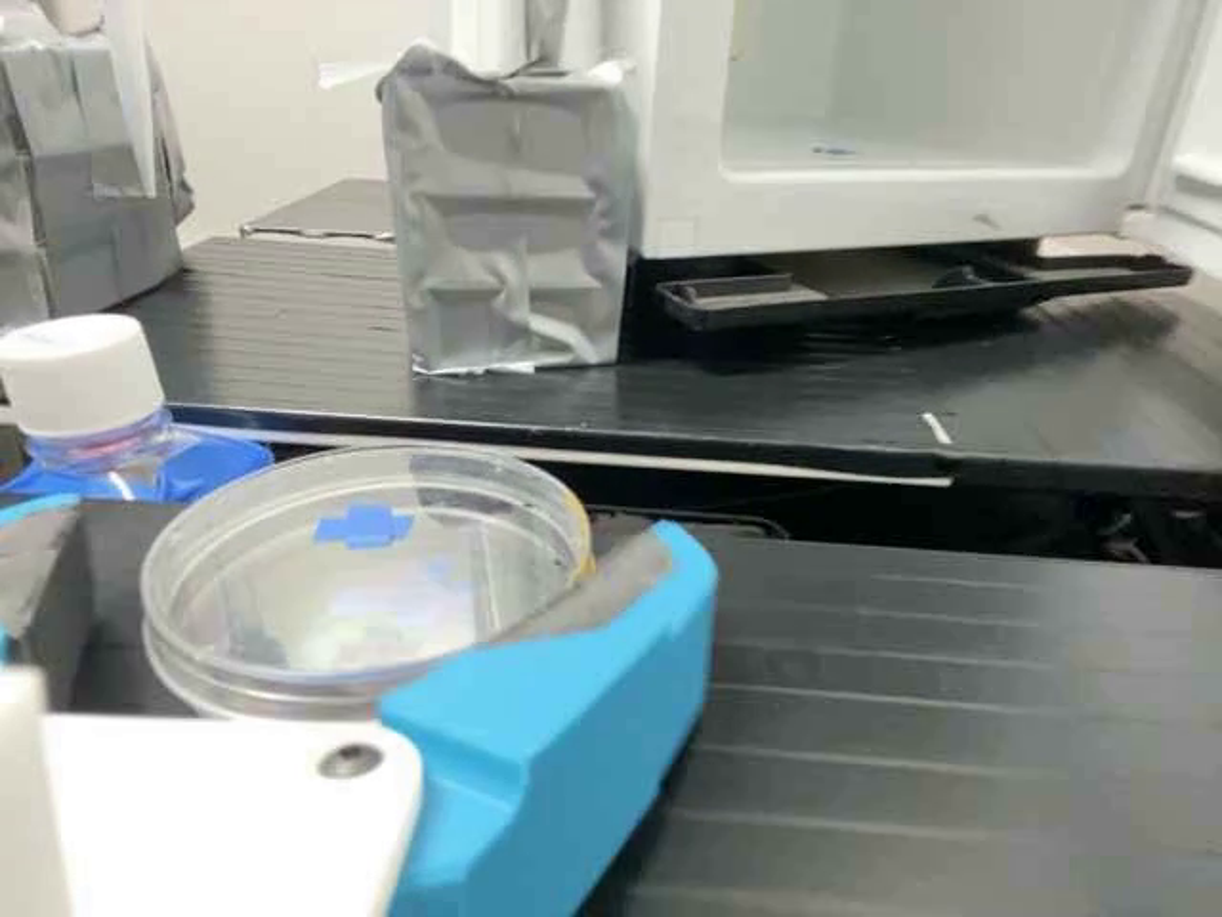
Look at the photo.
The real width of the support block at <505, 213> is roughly 94 mm.
